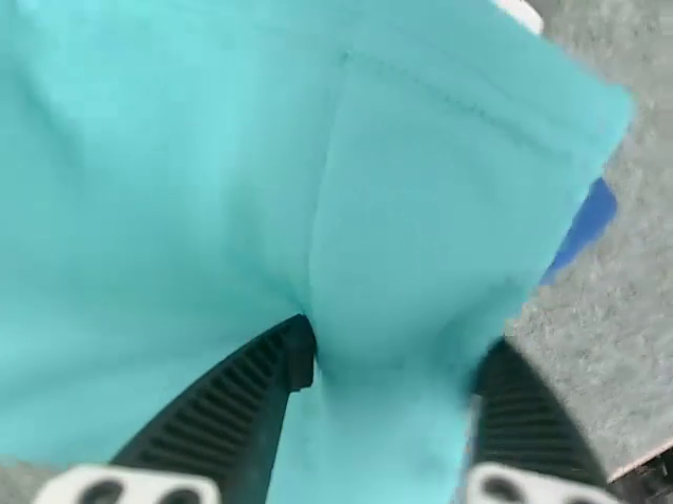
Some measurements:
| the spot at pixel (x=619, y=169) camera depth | 0.214 m |
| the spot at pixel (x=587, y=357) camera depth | 0.233 m |
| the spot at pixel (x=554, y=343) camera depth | 0.230 m |
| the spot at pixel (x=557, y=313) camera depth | 0.227 m |
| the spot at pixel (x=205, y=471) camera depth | 0.080 m |
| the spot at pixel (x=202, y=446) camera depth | 0.084 m |
